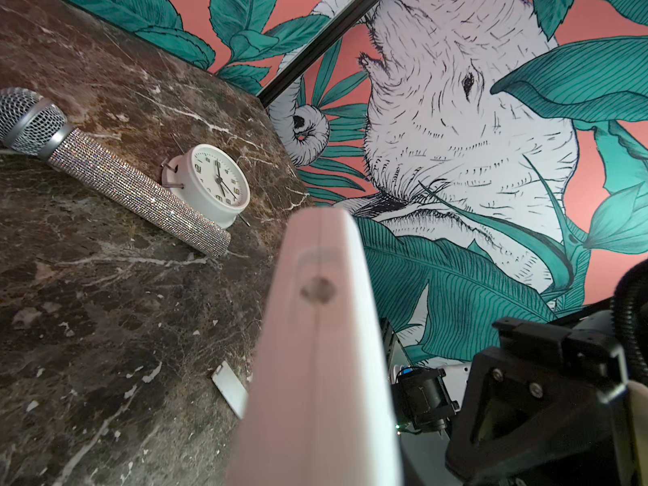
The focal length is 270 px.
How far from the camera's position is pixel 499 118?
0.63 m

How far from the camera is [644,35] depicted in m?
0.52

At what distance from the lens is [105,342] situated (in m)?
0.24

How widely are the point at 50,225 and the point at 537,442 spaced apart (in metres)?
0.38

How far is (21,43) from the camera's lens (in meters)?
0.29

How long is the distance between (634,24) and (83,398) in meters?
1.00

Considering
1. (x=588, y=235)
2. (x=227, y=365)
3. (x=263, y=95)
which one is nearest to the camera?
(x=227, y=365)

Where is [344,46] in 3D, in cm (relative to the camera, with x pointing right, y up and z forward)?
(5.8, 51.1, 73.9)

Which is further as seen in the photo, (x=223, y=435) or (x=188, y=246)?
(x=188, y=246)

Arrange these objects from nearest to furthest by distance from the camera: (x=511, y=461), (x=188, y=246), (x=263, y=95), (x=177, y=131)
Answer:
(x=511, y=461) < (x=188, y=246) < (x=177, y=131) < (x=263, y=95)

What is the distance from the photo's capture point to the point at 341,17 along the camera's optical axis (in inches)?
27.93

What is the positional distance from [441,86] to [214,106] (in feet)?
1.78

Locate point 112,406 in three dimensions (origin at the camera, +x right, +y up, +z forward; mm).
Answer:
(-172, -124, 229)

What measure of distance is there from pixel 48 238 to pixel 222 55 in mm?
562

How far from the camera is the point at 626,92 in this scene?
54.1cm

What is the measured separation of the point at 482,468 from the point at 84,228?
353 millimetres

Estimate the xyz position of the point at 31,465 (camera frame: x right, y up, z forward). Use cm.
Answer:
(-18.9, -13.4, 18.4)

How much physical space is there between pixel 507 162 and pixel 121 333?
782 millimetres

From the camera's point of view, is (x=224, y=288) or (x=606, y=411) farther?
(x=224, y=288)

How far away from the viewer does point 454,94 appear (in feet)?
2.17

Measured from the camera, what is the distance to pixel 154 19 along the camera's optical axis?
0.48 m

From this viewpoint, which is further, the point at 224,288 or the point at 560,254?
the point at 560,254

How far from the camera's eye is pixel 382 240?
0.79 m
